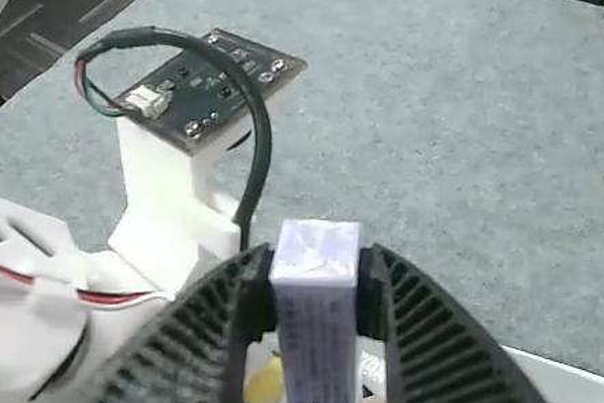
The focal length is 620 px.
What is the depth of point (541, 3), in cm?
52.1
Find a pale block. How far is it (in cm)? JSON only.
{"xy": [316, 354], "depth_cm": 13.7}
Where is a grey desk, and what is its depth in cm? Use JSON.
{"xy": [540, 116], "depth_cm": 44.8}
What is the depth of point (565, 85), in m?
0.461
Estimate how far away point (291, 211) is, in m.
0.452
